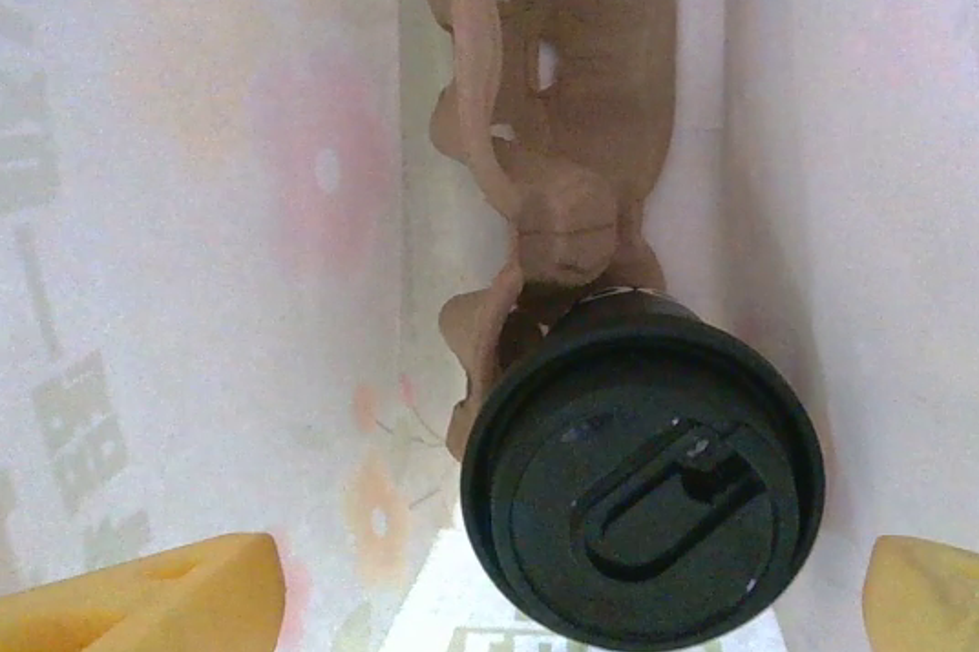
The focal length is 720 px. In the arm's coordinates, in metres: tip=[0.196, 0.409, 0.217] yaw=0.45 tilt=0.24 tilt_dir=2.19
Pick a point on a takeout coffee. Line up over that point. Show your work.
Takeout coffee: at (643, 462)
Spot straight below the gripper: (587, 406)
Offset right in the picture ≈ 0.013 m
Offset up in the picture ≈ -0.013 m
Picture right, in the arm's axes = (cos(yaw), sin(yaw)) = (cos(0.45), sin(0.45)) = (0.900, 0.435)
Picture up, in the arm's axes = (-sin(yaw), cos(yaw)) = (-0.435, 0.900)
Move = offset right · picture right + offset up · picture up = 0.013 · (0.900, 0.435) + (-0.013) · (-0.435, 0.900) = (0.017, -0.006) m
Target = tip + move = (0.196, 0.409) + (0.017, -0.006) = (0.213, 0.403) m
Distance to move = √(0.017² + (-0.006)²) = 0.018 m
Lined up already (within 0.02 m)? 0.018 < 0.02, so yes
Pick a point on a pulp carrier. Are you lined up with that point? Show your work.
Pulp carrier: at (570, 115)
Spot straight below the gripper: (587, 406)
Offset right in the picture ≈ -0.009 m
Offset up in the picture ≈ 0.066 m
Picture right, in the arm's axes = (cos(yaw), sin(yaw)) = (cos(0.45), sin(0.45)) = (0.900, 0.435)
Picture up, in the arm's axes = (-sin(yaw), cos(yaw)) = (-0.435, 0.900)
Move = offset right · picture right + offset up · picture up = -0.009 · (0.900, 0.435) + 0.066 · (-0.435, 0.900) = (-0.037, 0.055) m
Target = tip + move = (0.196, 0.409) + (-0.037, 0.055) = (0.159, 0.464) m
Distance to move = √((-0.037)² + 0.055²) = 0.066 m
Lined up (within 0.02 m)? 0.066 ≥ 0.02, so no
